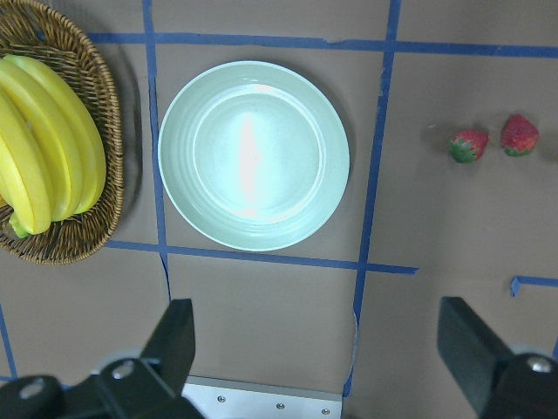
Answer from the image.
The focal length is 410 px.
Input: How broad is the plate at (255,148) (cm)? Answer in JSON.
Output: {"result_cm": 19.7}
